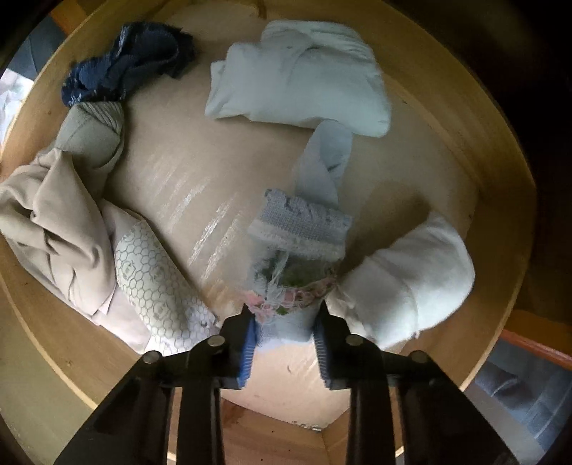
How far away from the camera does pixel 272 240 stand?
9.3 cm

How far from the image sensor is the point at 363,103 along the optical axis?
105 millimetres

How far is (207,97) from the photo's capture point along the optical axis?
0.13m

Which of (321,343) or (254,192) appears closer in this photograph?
(321,343)

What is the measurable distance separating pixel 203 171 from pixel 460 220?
0.22 meters

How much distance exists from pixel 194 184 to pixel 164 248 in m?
0.05

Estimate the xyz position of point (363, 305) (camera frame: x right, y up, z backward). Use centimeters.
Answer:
(4.4, -3.5, -11.5)

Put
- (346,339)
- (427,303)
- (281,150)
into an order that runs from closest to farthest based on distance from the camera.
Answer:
(346,339), (427,303), (281,150)

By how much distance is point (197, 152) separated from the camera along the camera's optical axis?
13.4cm

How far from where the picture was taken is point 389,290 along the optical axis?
0.11m

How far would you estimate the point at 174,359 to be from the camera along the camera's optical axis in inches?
2.77

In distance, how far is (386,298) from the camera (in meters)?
0.11

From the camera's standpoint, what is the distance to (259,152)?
5.42 inches

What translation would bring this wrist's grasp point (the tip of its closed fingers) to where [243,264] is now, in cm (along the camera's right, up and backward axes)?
(-2.8, 2.2, -1.3)

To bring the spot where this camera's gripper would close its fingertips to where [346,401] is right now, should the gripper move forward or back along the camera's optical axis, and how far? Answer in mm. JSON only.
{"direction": "forward", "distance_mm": 30}

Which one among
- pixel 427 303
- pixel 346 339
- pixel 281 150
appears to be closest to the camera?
pixel 346 339

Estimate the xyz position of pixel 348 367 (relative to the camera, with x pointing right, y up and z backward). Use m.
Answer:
(0.022, -0.043, -0.065)

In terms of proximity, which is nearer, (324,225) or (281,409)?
(324,225)

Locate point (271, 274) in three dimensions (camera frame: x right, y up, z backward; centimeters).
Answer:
(-0.6, -1.3, -9.2)

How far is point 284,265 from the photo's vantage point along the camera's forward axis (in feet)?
0.30

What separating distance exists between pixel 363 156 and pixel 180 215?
0.13 meters

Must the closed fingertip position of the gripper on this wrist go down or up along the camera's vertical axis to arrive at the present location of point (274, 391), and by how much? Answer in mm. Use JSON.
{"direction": "down", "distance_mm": 86}

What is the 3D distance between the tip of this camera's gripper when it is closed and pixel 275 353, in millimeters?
51

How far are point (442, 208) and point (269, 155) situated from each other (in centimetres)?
14.9

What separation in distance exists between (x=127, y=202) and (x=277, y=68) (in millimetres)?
136

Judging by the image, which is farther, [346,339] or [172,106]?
[172,106]

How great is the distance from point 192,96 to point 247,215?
0.340ft
